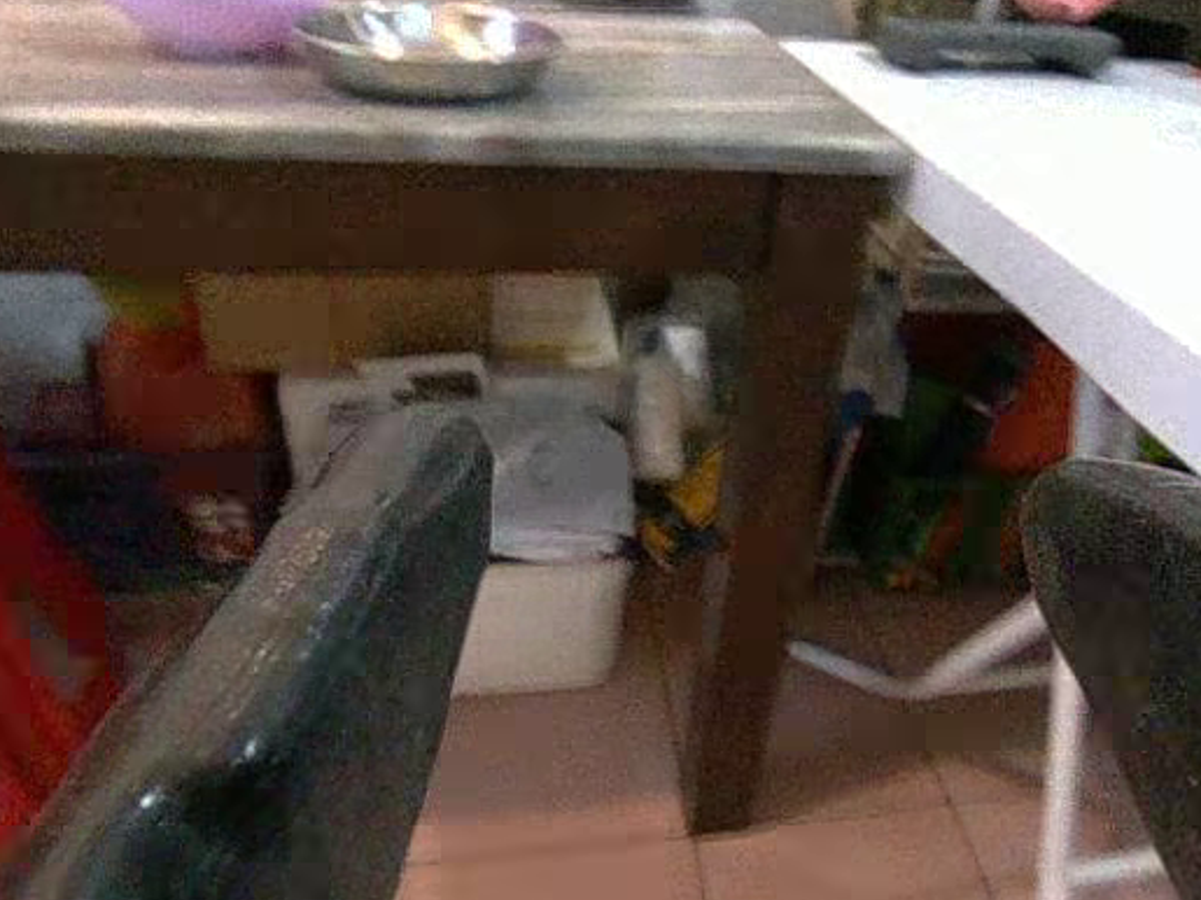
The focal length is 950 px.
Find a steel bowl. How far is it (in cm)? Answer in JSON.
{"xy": [378, 66], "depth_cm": 50.6}
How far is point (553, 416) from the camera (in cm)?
106.7
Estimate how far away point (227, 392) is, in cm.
106.0
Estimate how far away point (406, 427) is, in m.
0.09
